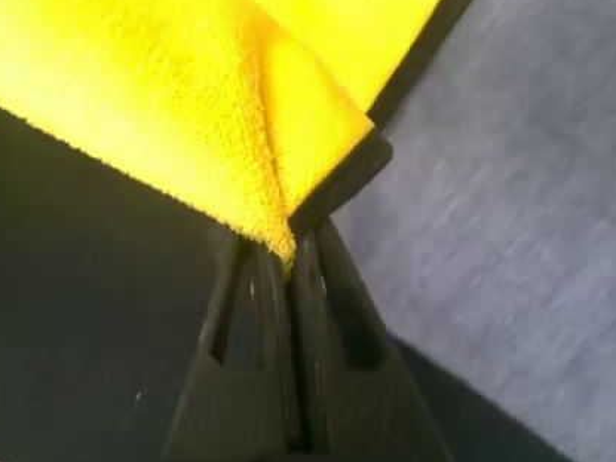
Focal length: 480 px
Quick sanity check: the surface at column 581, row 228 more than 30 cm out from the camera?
nope
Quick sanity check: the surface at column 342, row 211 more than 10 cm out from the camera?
yep
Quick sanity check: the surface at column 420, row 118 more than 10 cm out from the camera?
yep
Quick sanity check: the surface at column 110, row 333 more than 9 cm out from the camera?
yep
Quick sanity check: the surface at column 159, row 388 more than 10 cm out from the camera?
yep
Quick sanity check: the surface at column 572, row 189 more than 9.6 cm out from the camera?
yep
